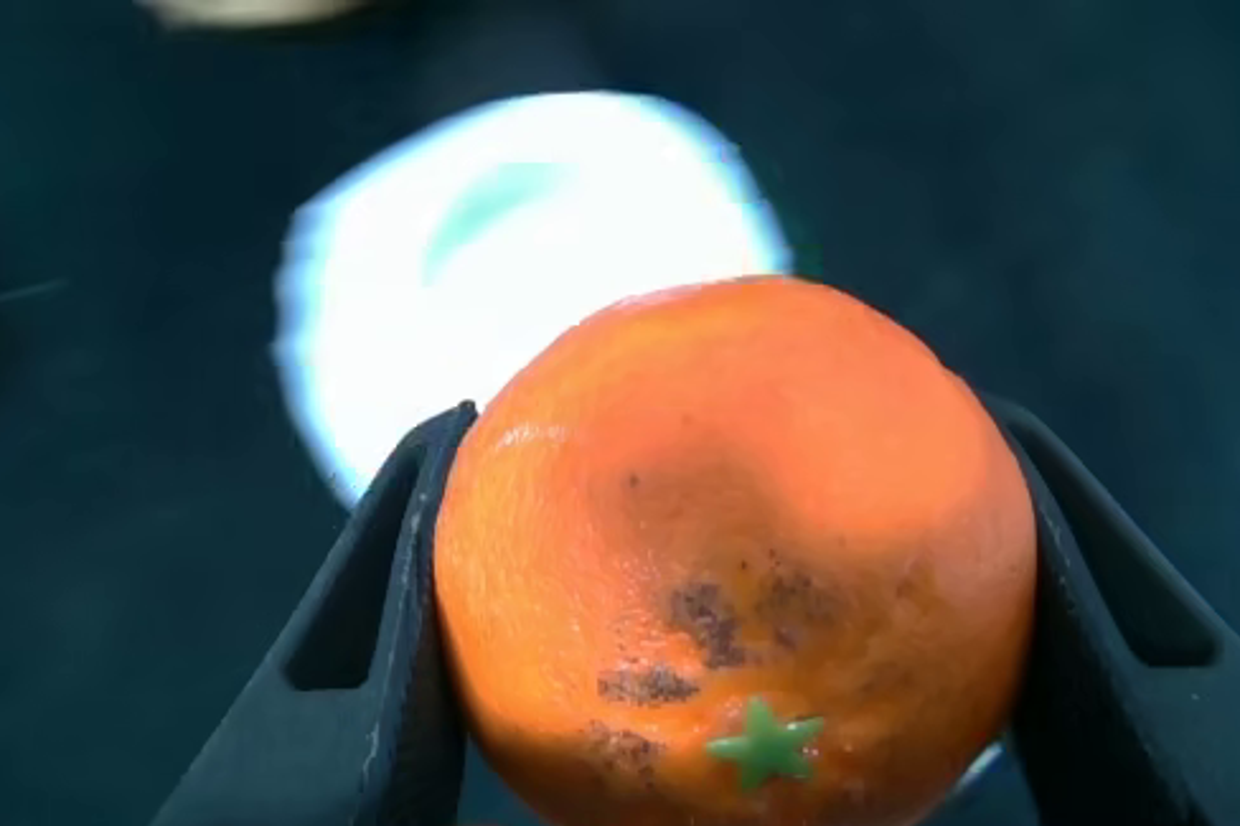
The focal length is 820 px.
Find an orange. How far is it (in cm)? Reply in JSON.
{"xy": [738, 519], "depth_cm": 7.5}
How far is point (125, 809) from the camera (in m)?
0.166
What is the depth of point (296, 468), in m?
0.178
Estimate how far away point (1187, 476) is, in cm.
26.2
